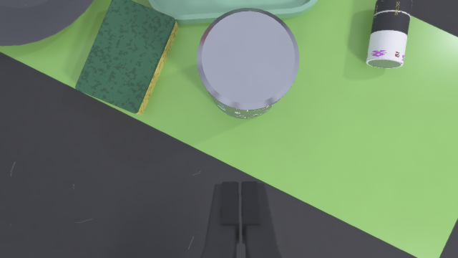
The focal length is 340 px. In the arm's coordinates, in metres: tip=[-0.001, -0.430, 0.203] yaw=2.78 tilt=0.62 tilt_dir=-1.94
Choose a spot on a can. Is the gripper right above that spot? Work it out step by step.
Can: at (247, 61)
Where the gripper would land if lowered straight down: (238, 160)
Error right in the picture ≈ 0.008 m
Error up in the picture ≈ 0.076 m
Picture right, in the arm's axes = (cos(yaw), sin(yaw)) = (cos(2.78), sin(2.78)) = (-0.935, 0.354)
Picture up, in the arm's axes = (-sin(yaw), cos(yaw)) = (-0.354, -0.935)
Move = error right * picture right + error up * picture up = 0.008 * (-0.935, 0.354) + 0.076 * (-0.354, -0.935) = (-0.034, -0.068) m
Goal = tip + move = (-0.001, -0.430) + (-0.034, -0.068) = (-0.035, -0.498) m
Length of the move = sqrt((-0.034)^2 + (-0.068)^2) = 0.076 m
Lined up (within 0.02 m)? 0.076 >= 0.02, so no
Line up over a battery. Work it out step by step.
Battery: at (389, 33)
Where the gripper would land if lowered straight down: (238, 160)
Error right in the picture ≈ 0.142 m
Error up in the picture ≈ 0.119 m
Picture right, in the arm's axes = (cos(yaw), sin(yaw)) = (cos(2.78), sin(2.78)) = (-0.935, 0.354)
Picture up, in the arm's axes = (-sin(yaw), cos(yaw)) = (-0.354, -0.935)
Move = error right * picture right + error up * picture up = 0.142 * (-0.935, 0.354) + 0.119 * (-0.354, -0.935) = (-0.175, -0.061) m
Goal = tip + move = (-0.001, -0.430) + (-0.175, -0.061) = (-0.176, -0.491) m
Length of the move = sqrt((-0.175)^2 + (-0.061)^2) = 0.185 m
Lined up to begin with (within 0.02 m)? 0.185 >= 0.02, so no
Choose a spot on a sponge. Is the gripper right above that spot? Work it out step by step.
Sponge: at (127, 55)
Where the gripper would land if lowered straight down: (238, 160)
Error right in the picture ≈ -0.106 m
Error up in the picture ≈ 0.104 m
Picture right, in the arm's axes = (cos(yaw), sin(yaw)) = (cos(2.78), sin(2.78)) = (-0.935, 0.354)
Picture up, in the arm's axes = (-sin(yaw), cos(yaw)) = (-0.354, -0.935)
Move = error right * picture right + error up * picture up = -0.106 * (-0.935, 0.354) + 0.104 * (-0.354, -0.935) = (0.062, -0.135) m
Goal = tip + move = (-0.001, -0.430) + (0.062, -0.135) = (0.061, -0.565) m
Length of the move = sqrt(0.062^2 + (-0.135)^2) = 0.149 m
Lined up (within 0.02 m)? 0.149 >= 0.02, so no
